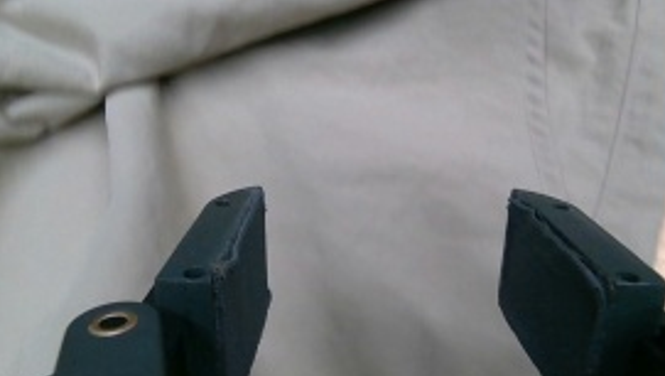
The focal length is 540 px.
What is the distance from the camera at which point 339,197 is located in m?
0.150

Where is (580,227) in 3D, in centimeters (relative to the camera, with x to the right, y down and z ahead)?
(3.9, 0.6, 8.3)

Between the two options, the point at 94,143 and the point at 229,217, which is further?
the point at 94,143

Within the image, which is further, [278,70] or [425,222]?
[278,70]

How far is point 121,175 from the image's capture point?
0.146m

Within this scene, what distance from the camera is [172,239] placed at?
13.8 centimetres

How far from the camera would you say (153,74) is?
0.559 ft

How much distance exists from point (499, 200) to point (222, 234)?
9.0cm

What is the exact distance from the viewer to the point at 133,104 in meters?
0.165

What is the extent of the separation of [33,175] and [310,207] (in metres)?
0.083

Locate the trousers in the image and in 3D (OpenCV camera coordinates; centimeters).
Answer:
(376, 104), at (1.4, -2.6, 16.7)

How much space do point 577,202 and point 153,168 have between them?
11.9 cm

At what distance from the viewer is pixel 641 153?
0.157 metres

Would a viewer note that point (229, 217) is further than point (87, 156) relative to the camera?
No

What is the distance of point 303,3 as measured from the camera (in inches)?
6.82

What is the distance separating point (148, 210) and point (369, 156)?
0.063m

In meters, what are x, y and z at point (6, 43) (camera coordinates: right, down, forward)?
(-0.101, -0.045, 0.169)

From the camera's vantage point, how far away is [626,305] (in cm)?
6.9
